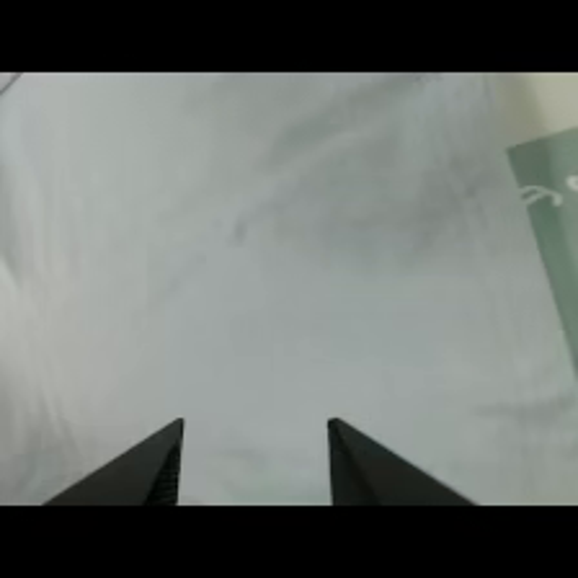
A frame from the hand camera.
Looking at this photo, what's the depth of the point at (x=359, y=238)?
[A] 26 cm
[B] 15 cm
[A]
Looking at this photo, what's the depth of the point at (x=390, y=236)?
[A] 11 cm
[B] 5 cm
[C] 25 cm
[C]
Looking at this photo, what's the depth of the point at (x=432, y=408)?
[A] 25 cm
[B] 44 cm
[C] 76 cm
[A]
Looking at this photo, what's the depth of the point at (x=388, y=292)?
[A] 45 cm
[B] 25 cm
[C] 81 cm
[B]
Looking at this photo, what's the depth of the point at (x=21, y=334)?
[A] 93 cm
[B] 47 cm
[B]
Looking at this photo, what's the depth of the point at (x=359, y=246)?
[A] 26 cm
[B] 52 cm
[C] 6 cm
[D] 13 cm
[A]
